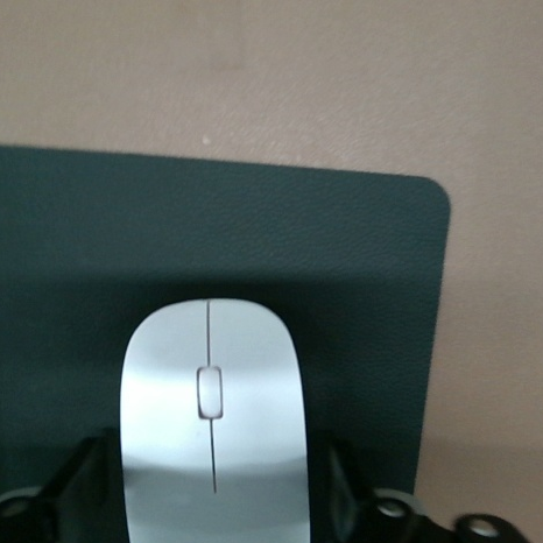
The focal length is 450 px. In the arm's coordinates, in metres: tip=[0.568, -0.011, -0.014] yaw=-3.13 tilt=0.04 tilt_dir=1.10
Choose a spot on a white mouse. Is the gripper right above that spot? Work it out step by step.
White mouse: pixel (212, 420)
Spot straight below the gripper: (216, 455)
Offset right in the picture ≈ 0.002 m
Offset up in the picture ≈ 0.027 m
Picture right, in the arm's axes = (cos(yaw), sin(yaw)) = (cos(-3.13), sin(-3.13)) = (-1.000, -0.012)
Picture up, in the arm's axes = (-sin(yaw), cos(yaw)) = (0.012, -1.000)
Move = offset right × picture right + offset up × picture up = 0.002 × (-1.000, -0.012) + 0.027 × (0.012, -1.000) = (-0.002, -0.027) m
Target = tip + move = (0.568, -0.011) + (-0.002, -0.027) = (0.566, -0.038) m
Length of the move = √((-0.002)² + (-0.027)²) = 0.027 m
Lined up (within 0.02 m)? 0.027 ≥ 0.02, so no
